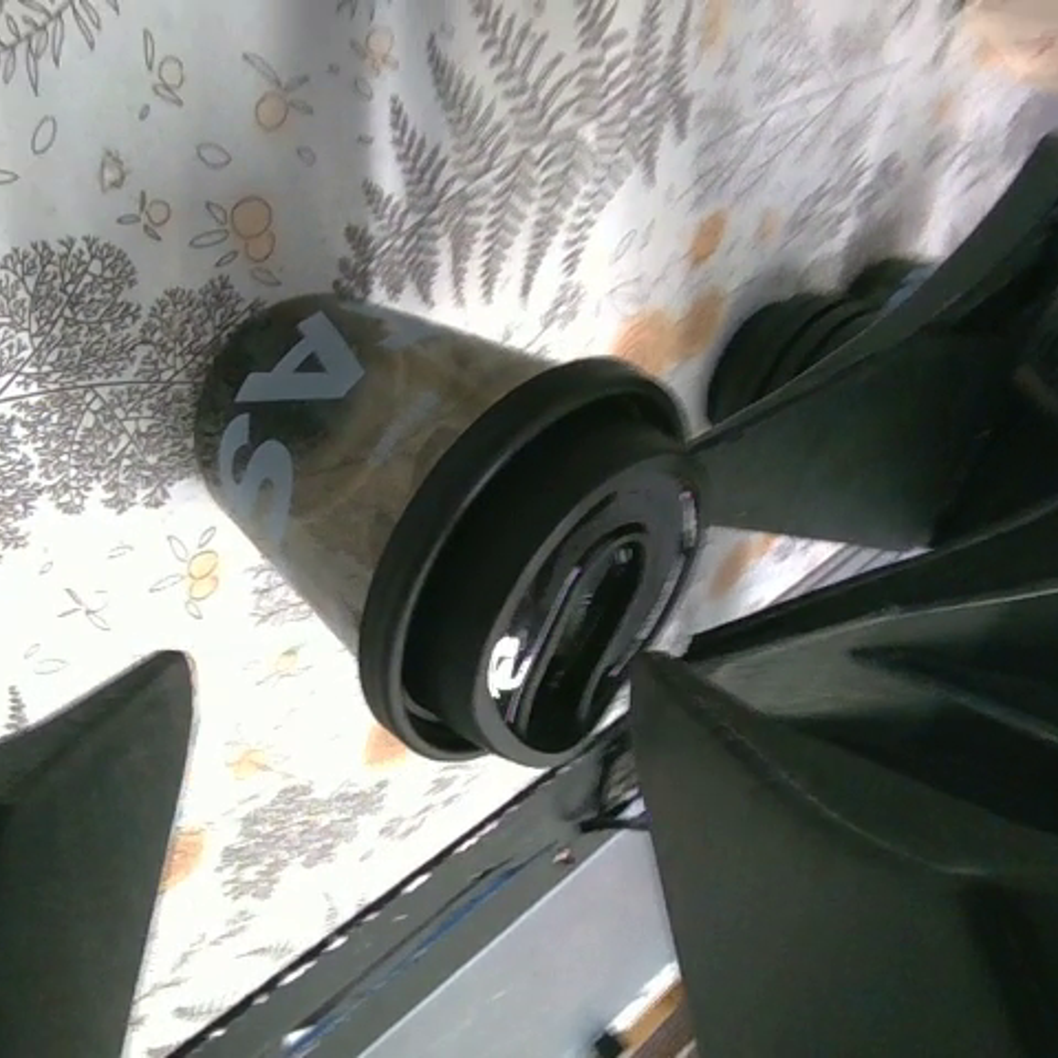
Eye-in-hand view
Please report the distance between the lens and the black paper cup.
6.7 inches
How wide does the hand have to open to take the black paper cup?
4.5 inches
